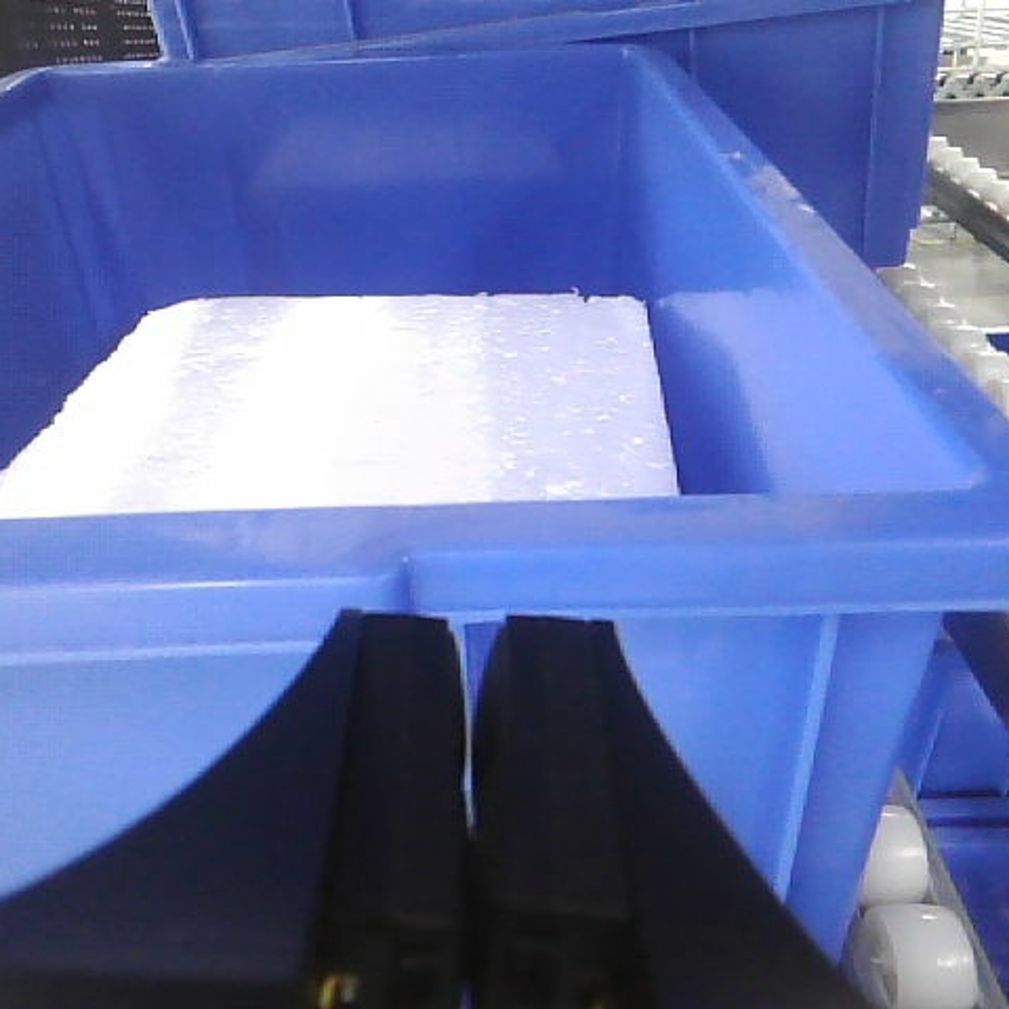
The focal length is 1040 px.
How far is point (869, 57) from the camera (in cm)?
59.0
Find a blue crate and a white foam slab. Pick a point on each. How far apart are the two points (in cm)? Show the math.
Blue crate: at (427, 570), depth ~ 16.3 cm
White foam slab: at (364, 402), depth ~ 41.5 cm
Gap in the image plane ~ 4.9 cm
Depth gap = 41.5 - 16.3 = 25.2 cm
Total distance = sqrt(gap in the image plane**2 + depth gap**2) = sqrt(4.9**2 + 25.2**2) = 25.7 cm
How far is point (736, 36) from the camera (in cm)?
59.1
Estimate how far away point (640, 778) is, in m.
0.089
